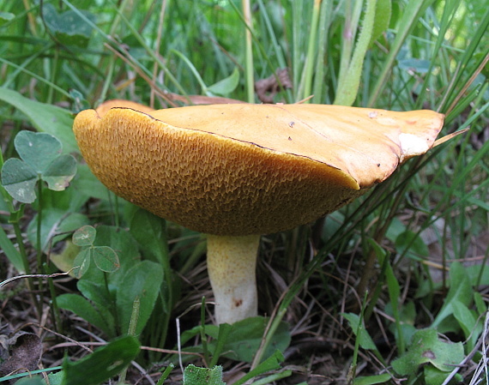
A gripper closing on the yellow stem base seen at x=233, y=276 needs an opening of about 15 mm.
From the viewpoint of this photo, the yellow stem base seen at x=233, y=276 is 181 mm away.
